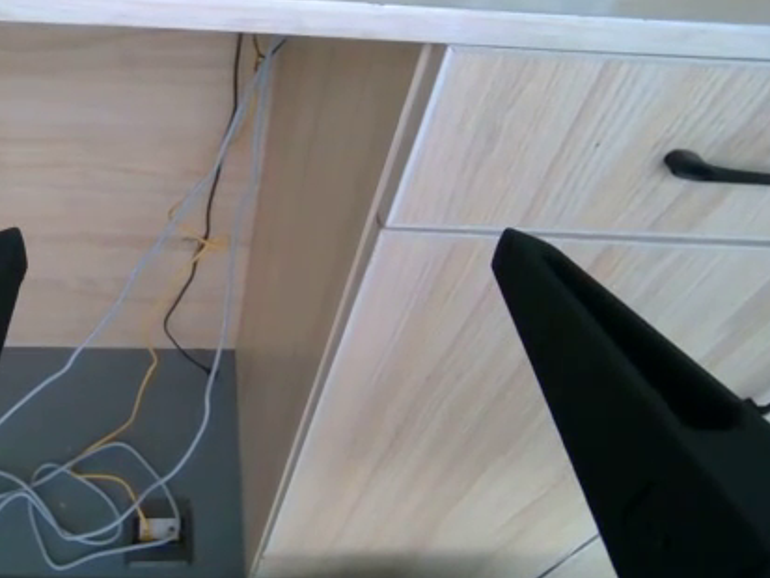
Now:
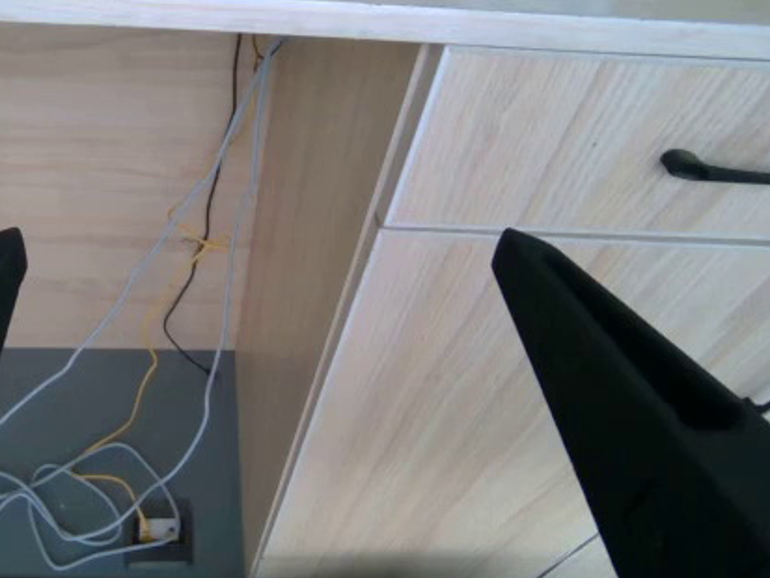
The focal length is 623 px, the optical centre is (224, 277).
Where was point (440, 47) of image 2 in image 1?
[443, 47]
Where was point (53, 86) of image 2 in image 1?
[53, 85]
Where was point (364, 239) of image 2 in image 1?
[366, 239]
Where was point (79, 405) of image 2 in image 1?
[79, 404]
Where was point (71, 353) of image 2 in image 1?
[71, 352]
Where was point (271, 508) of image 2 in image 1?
[271, 508]
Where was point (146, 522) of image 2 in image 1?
[146, 522]
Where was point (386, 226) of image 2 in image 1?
[388, 227]
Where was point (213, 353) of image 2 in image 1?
[213, 352]
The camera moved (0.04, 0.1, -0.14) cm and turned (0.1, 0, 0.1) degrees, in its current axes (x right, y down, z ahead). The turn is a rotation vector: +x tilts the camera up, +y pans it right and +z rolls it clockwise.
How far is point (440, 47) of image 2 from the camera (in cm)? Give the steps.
In image 1: (443, 47)
Lens distortion: small
With the camera's turn undone = (443, 47) rotated by (-0.1, 0, -0.1) degrees = (442, 48)
Parallax in x = 442 - 440 = 2 px, too small to triangulate
Estimated depth ≈ 32.1 cm
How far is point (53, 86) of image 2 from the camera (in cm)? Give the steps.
In image 1: (53, 85)
Lens distortion: small
With the camera's turn undone = (53, 85) rotated by (-0.1, 0, -0.1) degrees = (53, 86)
Parallax in x = 53 - 53 = 0 px, too small to triangulate
Estimated depth ≈ 90.1 cm
